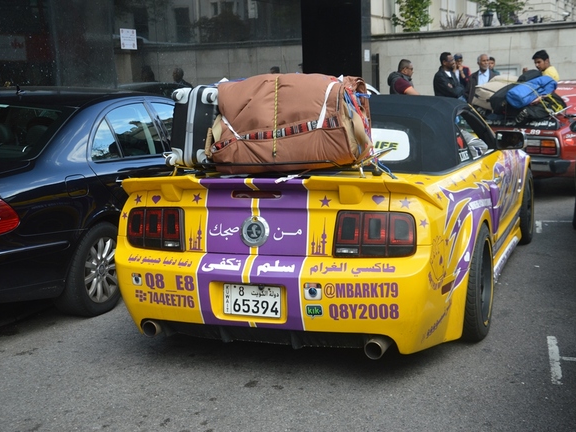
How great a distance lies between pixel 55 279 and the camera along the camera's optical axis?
5.55 meters

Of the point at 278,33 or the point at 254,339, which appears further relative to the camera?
the point at 278,33

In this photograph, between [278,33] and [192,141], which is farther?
[278,33]

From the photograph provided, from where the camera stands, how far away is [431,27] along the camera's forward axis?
32.3 metres

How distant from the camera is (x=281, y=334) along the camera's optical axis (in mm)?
4390

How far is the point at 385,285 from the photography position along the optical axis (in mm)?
4112

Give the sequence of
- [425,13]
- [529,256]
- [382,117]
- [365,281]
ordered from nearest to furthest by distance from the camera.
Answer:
[365,281] < [382,117] < [529,256] < [425,13]

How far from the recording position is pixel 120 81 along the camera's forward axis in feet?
44.2

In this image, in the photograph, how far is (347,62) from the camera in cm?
2060

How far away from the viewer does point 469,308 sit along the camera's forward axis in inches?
189

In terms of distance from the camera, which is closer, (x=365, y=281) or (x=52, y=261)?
(x=365, y=281)

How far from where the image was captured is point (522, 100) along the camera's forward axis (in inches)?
418

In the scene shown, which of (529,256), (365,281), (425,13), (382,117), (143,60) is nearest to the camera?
(365,281)

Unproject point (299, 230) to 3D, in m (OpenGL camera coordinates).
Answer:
(0.06, -0.08, -4.30)

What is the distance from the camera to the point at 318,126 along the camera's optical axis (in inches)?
172

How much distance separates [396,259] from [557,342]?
158cm

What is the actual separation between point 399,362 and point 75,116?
2.97m

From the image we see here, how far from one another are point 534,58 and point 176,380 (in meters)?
11.1

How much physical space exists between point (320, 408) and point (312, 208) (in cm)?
104

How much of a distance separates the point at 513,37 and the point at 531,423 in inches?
785

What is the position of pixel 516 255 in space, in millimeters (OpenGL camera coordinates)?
(2129, -368, -7580)

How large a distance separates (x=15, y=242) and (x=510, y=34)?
19568 mm

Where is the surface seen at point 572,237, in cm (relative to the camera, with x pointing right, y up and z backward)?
(294, -22, -841)
